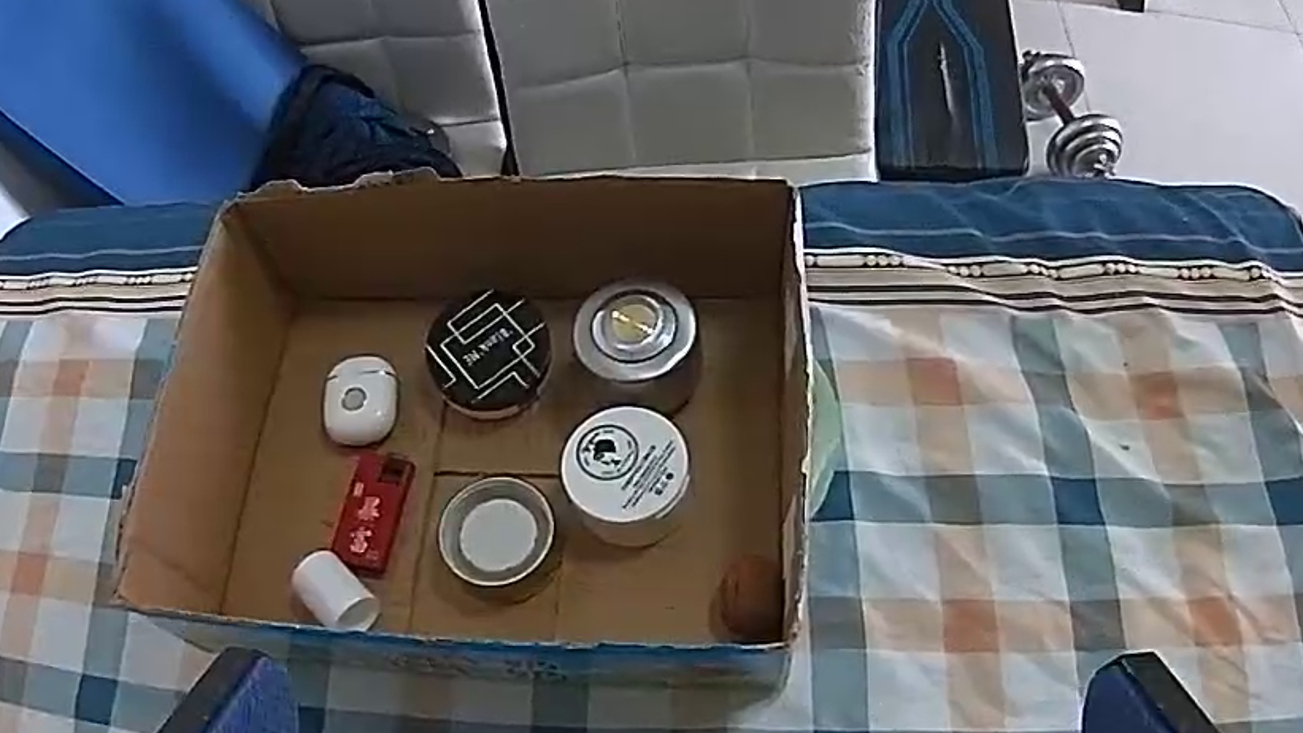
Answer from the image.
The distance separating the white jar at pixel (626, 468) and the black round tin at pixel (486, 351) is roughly 12.1 cm.
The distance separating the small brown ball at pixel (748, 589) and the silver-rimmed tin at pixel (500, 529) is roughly 13.8 cm.
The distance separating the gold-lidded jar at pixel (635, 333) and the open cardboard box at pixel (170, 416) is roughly 26.3 cm.
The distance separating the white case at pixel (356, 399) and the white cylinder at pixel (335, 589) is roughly 12.2 cm.
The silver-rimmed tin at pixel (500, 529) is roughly 6.7 cm across.
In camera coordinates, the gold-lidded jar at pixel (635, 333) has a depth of 53.3 cm.
